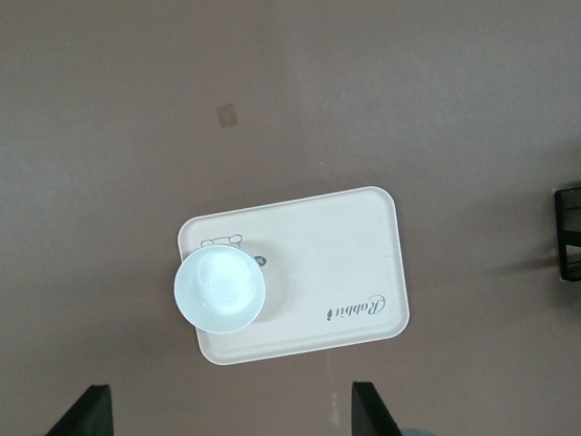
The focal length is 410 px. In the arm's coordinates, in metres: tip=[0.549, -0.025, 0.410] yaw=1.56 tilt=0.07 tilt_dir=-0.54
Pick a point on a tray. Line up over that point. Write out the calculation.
Tray: pixel (326, 253)
Going straight down, the gripper lands at: (262, 239)
Gap right in the picture ~ 0.090 m
Gap up in the picture ~ -0.023 m
Picture right, in the arm's axes = (cos(yaw), sin(yaw)) = (cos(1.56), sin(1.56)) = (0.011, 1.000)
Picture up, in the arm's axes = (-sin(yaw), cos(yaw)) = (-1.000, 0.011)
Move = gap right * picture right + gap up * picture up = 0.090 * (0.011, 1.000) + (-0.023) * (-1.000, 0.011) = (0.024, 0.090) m
Goal = tip + move = (0.549, -0.025) + (0.024, 0.090) = (0.573, 0.065) m
Distance to move = sqrt(0.024**2 + 0.090**2) = 0.093 m
Lined up already (within 0.02 m)? 0.093 >= 0.02, so no
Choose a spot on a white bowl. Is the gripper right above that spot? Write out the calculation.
White bowl: pixel (219, 282)
Going straight down, the gripper lands at: (262, 239)
Gap right in the picture ~ -0.059 m
Gap up in the picture ~ -0.059 m
Picture right, in the arm's axes = (cos(yaw), sin(yaw)) = (cos(1.56), sin(1.56)) = (0.011, 1.000)
Picture up, in the arm's axes = (-sin(yaw), cos(yaw)) = (-1.000, 0.011)
Move = gap right * picture right + gap up * picture up = -0.059 * (0.011, 1.000) + (-0.059) * (-1.000, 0.011) = (0.058, -0.060) m
Goal = tip + move = (0.549, -0.025) + (0.058, -0.060) = (0.607, -0.085) m
Distance to move = sqrt(0.058**2 + (-0.060)**2) = 0.083 m
Lined up (within 0.02 m)? 0.083 >= 0.02, so no
